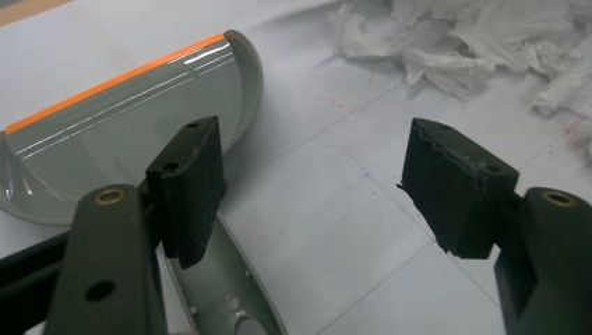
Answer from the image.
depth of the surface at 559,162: 18 centimeters.
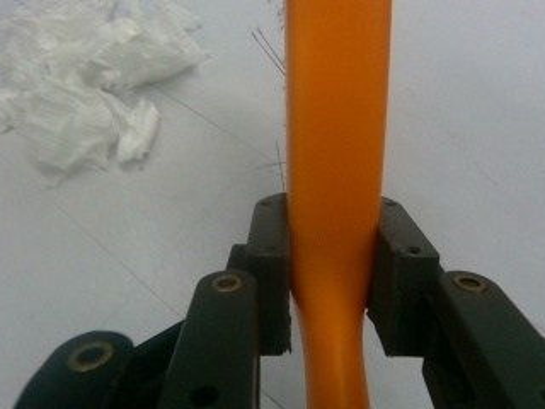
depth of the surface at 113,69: 25 centimeters.
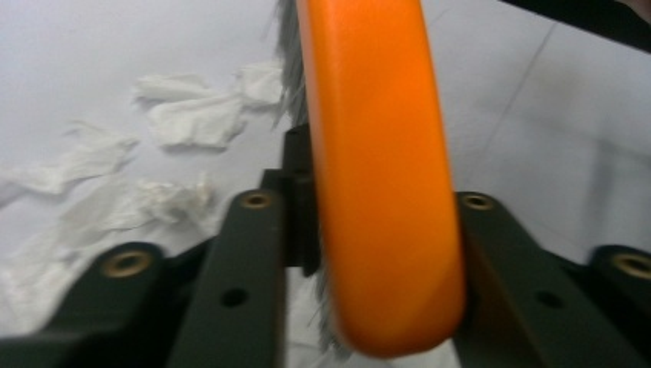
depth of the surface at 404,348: 7 centimeters.
